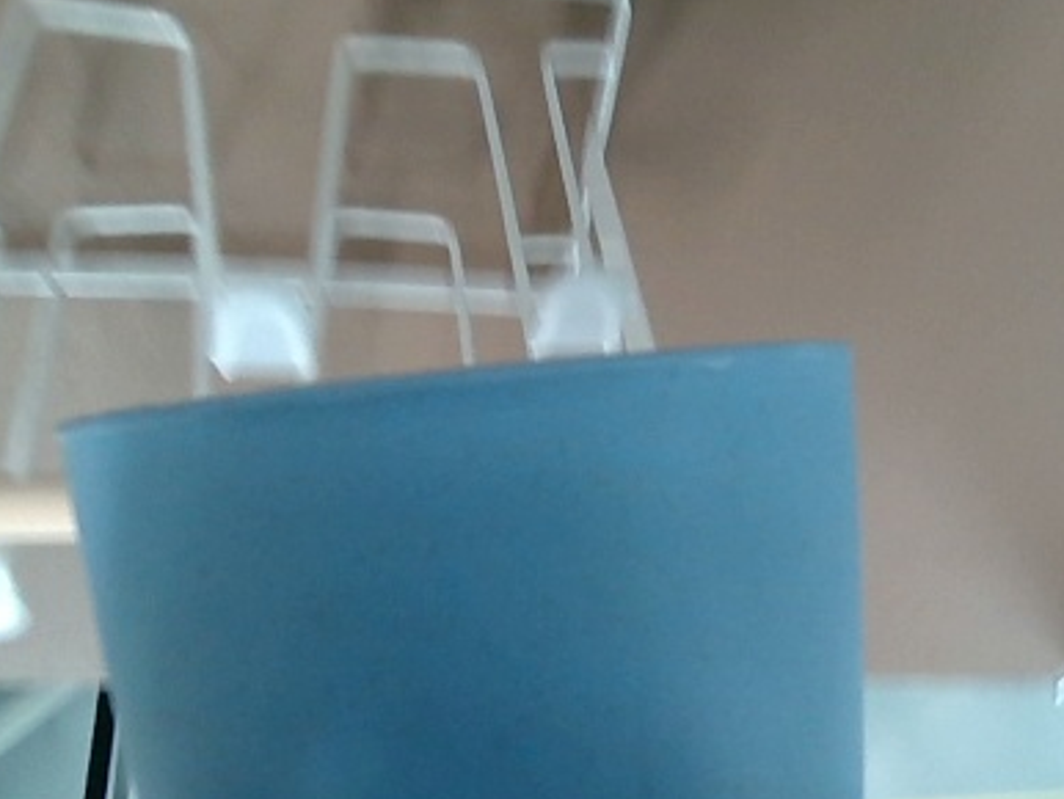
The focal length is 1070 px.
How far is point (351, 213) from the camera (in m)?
0.385
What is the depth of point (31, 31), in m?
0.316
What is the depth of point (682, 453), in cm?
7.9
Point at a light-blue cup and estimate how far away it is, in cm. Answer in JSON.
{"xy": [489, 662], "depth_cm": 7.7}
